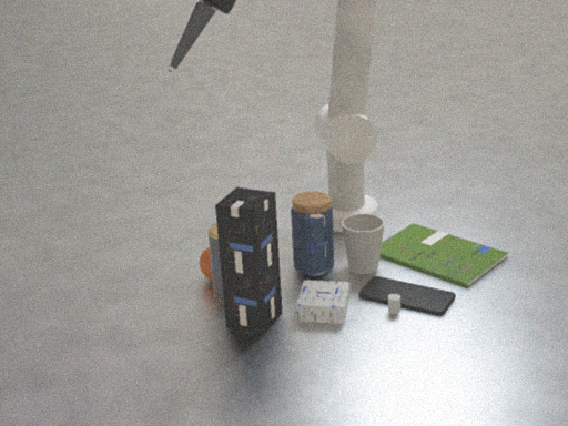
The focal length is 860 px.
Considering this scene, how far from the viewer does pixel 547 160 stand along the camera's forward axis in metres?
1.871

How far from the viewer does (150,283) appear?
4.784 ft

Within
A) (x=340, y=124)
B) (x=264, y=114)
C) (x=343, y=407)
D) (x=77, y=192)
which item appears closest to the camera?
(x=343, y=407)

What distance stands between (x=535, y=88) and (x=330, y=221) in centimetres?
117.0

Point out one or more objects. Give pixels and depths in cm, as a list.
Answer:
- box (323, 302): 131.7 cm
- phone (408, 295): 136.3 cm
- book (440, 255): 147.7 cm
- jar (312, 233): 141.4 cm

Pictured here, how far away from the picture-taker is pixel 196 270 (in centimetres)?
149.3

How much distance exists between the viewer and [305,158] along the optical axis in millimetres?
1954

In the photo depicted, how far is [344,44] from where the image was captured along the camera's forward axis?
4.846ft

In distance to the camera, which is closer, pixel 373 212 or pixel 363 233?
pixel 363 233

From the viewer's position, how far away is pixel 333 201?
1.603m

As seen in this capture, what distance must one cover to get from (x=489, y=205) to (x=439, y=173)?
0.615ft

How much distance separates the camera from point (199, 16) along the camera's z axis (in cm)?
137.9

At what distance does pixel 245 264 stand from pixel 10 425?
1.263 feet

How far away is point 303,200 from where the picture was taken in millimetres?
1421

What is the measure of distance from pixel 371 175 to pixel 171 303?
62.2 cm

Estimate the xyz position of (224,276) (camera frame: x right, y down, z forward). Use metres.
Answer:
(-0.088, 0.095, 1.277)

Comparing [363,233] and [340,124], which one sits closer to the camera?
[363,233]

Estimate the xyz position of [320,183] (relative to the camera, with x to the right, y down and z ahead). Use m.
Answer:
(0.077, -0.062, 1.815)
